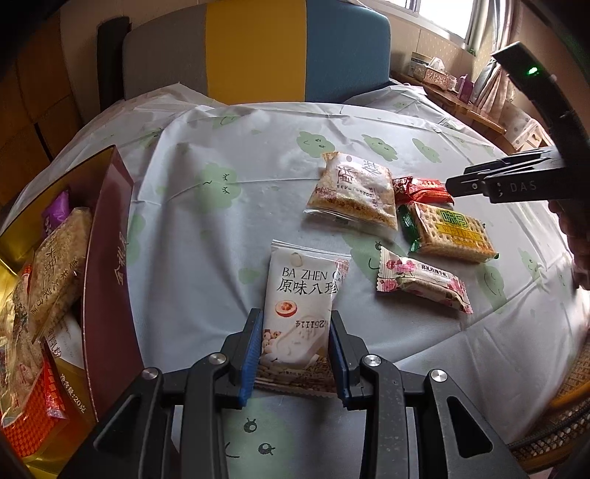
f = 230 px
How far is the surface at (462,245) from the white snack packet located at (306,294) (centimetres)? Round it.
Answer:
14 cm
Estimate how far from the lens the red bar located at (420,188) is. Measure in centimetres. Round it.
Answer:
20 cm
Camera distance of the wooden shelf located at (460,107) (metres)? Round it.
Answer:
0.58 m
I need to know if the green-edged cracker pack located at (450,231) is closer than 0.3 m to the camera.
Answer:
yes
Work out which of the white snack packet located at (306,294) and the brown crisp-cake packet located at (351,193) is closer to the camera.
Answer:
the white snack packet
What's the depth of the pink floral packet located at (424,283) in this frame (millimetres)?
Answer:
130 mm
